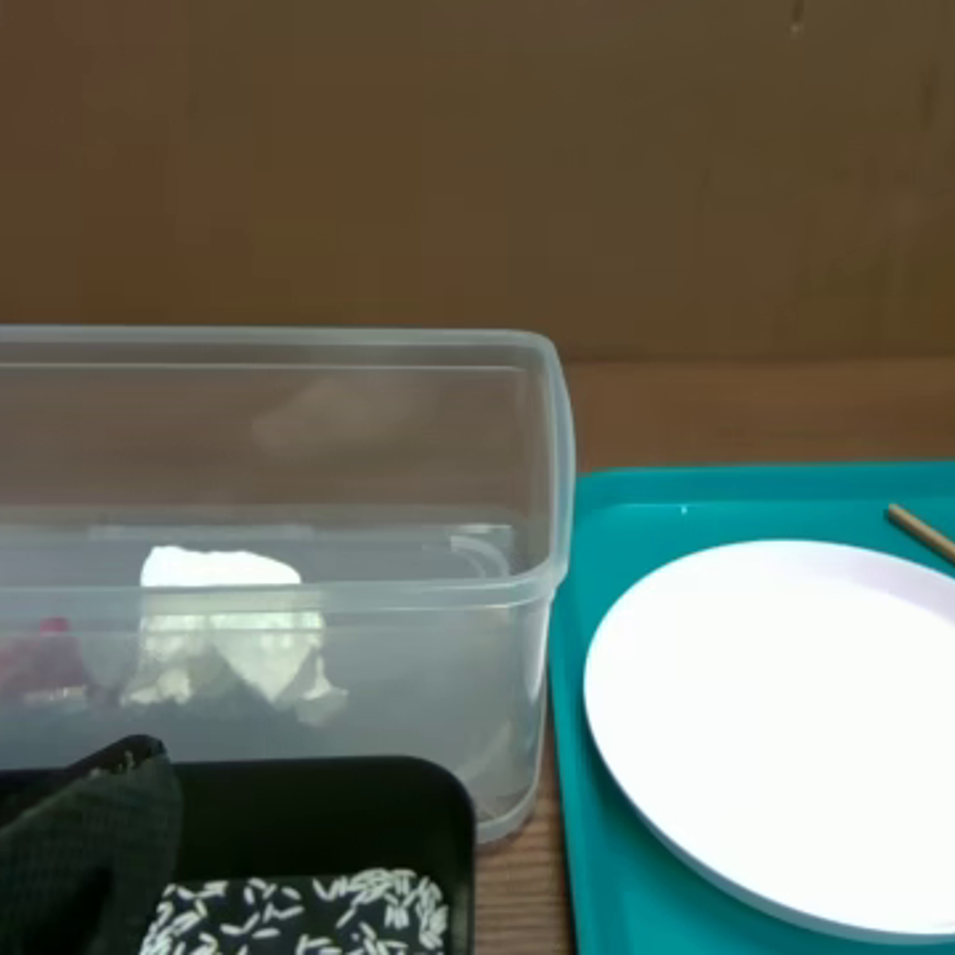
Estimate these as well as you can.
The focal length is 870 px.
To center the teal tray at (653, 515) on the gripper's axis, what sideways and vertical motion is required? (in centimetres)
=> Right 3.0 cm / down 13.8 cm
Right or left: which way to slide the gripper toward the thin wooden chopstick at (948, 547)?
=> Right
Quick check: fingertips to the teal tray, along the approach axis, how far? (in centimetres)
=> Approximately 31.7 cm
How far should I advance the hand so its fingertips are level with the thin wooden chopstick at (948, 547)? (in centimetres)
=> Approximately 28.8 cm
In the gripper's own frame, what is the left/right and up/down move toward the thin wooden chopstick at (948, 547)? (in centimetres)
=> Right 17.1 cm / down 14.0 cm
